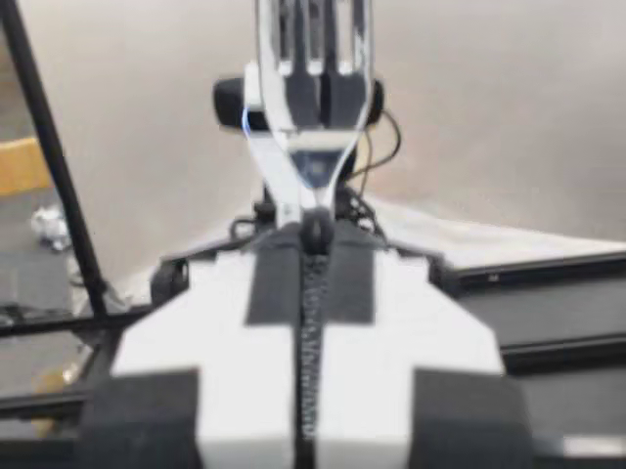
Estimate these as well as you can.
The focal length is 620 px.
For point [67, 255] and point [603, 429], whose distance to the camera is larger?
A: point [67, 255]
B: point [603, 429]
A
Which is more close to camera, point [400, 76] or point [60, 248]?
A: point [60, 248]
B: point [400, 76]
B
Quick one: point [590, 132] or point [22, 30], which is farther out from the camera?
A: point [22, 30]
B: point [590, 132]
B
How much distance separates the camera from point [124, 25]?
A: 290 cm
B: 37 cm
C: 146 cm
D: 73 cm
D
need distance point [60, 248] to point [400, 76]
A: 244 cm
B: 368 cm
A
